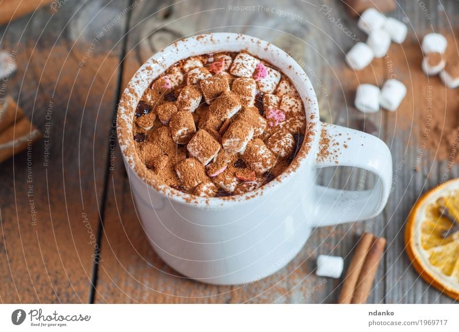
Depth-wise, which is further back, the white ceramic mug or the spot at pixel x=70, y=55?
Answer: the spot at pixel x=70, y=55
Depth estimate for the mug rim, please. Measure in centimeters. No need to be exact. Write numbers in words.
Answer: thirty-nine centimetres
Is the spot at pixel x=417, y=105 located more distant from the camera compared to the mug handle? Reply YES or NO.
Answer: YES
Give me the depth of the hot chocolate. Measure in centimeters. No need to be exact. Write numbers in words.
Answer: thirty-seven centimetres
